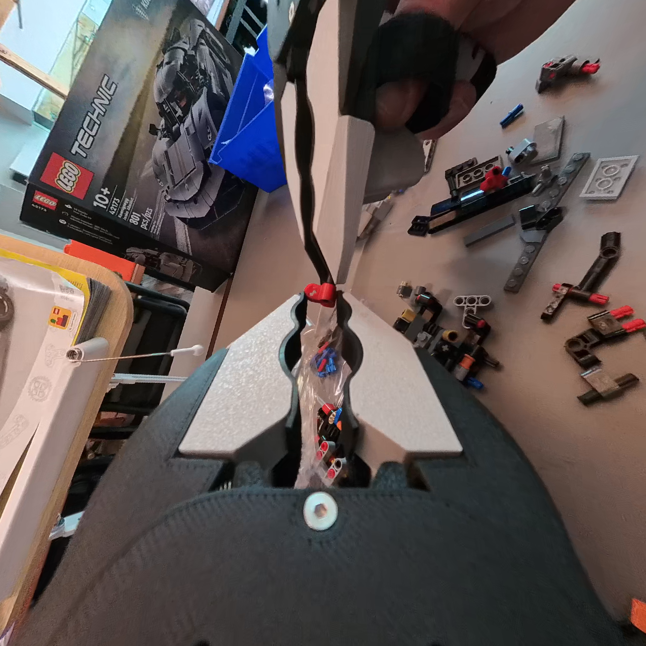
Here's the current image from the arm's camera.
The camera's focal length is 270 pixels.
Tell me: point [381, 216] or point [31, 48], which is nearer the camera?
point [381, 216]
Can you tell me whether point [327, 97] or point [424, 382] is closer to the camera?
point [424, 382]
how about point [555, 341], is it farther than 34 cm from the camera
no
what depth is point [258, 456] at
6.6 cm
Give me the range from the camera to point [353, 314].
11.3 cm
